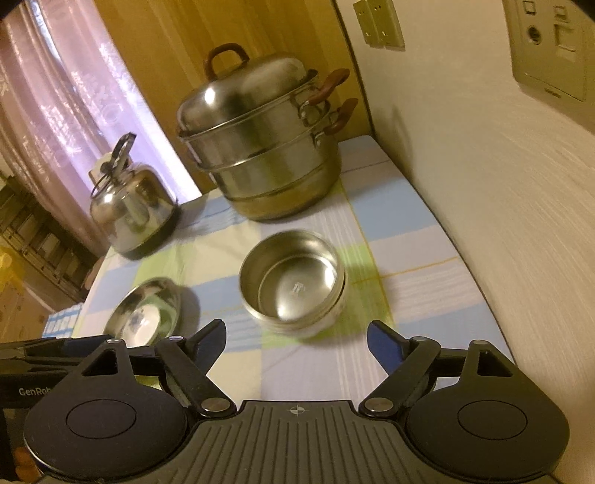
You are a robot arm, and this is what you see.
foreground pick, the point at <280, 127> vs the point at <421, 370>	point at <421, 370>
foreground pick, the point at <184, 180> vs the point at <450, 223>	point at <450, 223>
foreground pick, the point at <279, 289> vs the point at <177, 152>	point at <279, 289>
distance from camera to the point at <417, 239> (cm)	37
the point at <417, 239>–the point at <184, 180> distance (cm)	63
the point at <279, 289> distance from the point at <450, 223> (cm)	26
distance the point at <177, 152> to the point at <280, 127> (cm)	40
